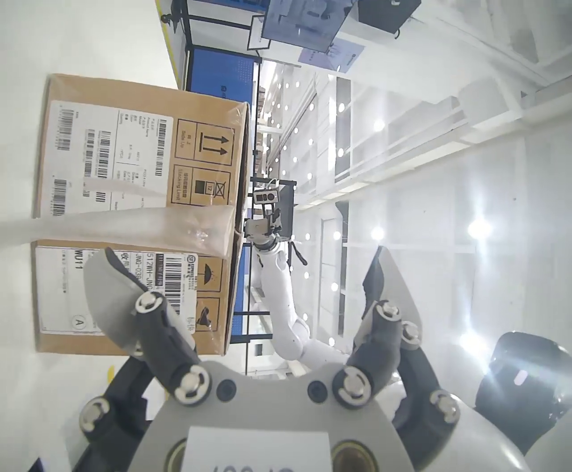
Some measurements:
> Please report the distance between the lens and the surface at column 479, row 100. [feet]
The depth is 11.6 feet.
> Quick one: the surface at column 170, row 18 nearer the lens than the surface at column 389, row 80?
Yep.
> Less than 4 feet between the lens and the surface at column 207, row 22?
Nope.
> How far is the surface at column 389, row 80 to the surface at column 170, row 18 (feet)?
My estimate is 11.5 feet.
